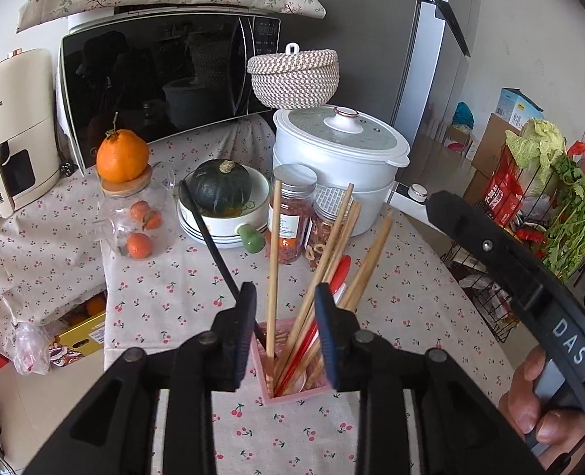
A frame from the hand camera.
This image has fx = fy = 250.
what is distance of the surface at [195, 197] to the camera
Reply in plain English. Looks like 35.3 cm.
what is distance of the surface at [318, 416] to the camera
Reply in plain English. Looks like 23.5 cm.
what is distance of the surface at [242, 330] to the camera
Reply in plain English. Looks like 8.6 cm.
